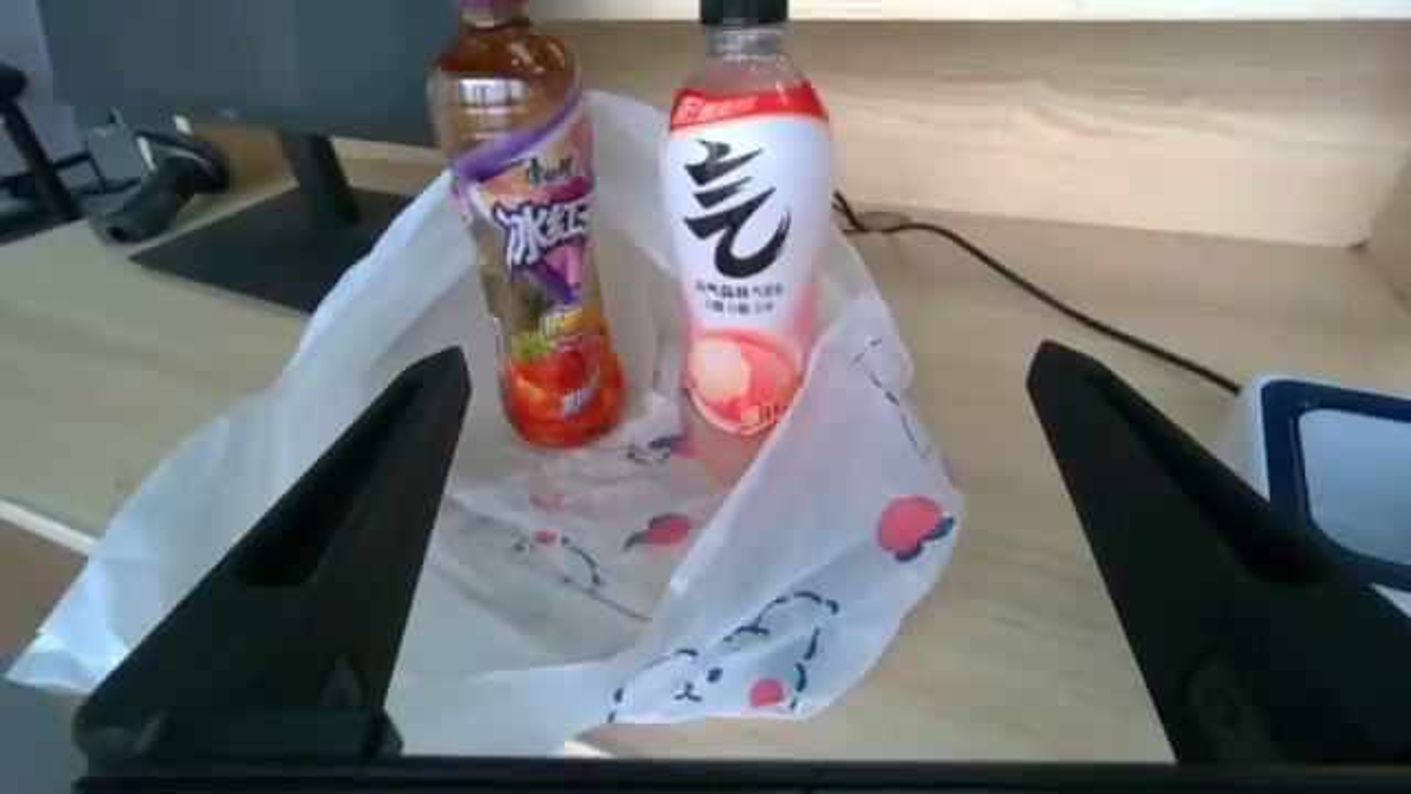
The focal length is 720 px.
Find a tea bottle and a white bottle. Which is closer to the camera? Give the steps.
Tea bottle: pixel (530, 221), depth ≈ 29.7 cm
White bottle: pixel (750, 232), depth ≈ 25.6 cm
Comparison: 25.6 < 29.7
Answer: white bottle
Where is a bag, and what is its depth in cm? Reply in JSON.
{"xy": [750, 640], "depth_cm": 24.4}
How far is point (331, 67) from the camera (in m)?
0.473
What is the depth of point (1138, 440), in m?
0.093
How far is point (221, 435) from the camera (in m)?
0.258
